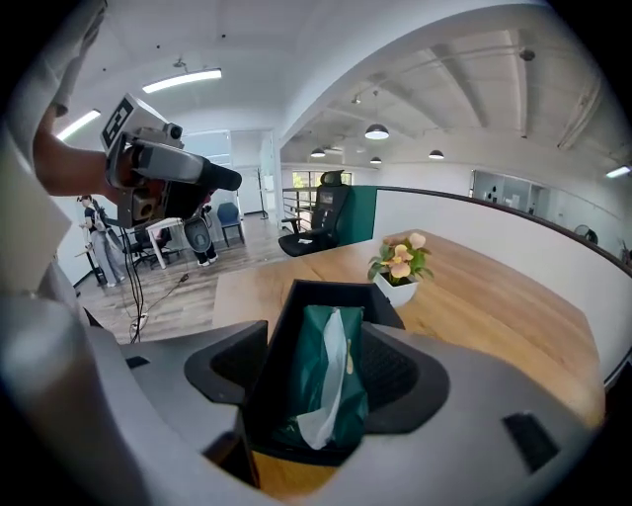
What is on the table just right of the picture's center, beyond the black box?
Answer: A potted plant with peach-colored flowers
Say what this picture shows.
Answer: It shows a fisheye view from a gripper over a wooden table in an office, with a green tissue pack in a black box and a small flowering plant nearby.
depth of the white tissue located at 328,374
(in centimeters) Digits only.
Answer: 10
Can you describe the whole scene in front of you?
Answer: I'm looking over a wooden table in a bright, white-walled office, with a black box holding a green pack of tissues between my gripper's black jaws. A small potted plant with peach-colored flowers sits further along the table. Behind it are office chairs, a white desk, people in the background and ceiling lights, and another gripper device is held up on the left.
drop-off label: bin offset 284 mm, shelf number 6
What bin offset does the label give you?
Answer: 284 mm
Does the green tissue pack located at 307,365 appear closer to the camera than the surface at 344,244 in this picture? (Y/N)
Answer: Y
